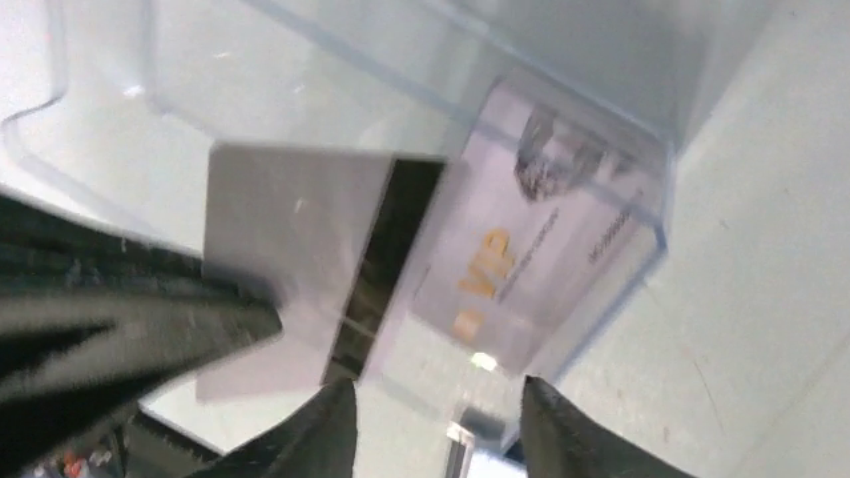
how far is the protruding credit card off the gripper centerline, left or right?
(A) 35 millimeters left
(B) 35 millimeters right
(B) 35 millimeters right
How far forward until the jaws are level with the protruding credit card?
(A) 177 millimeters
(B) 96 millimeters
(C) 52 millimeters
(C) 52 millimeters
